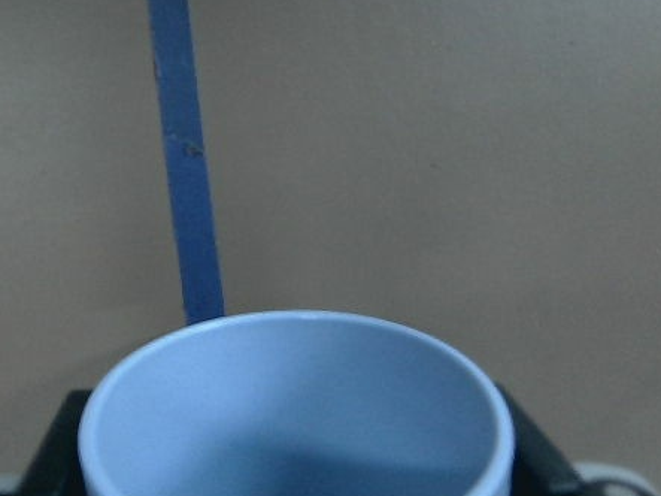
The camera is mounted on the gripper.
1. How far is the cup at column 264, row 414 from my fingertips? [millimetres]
5 millimetres.
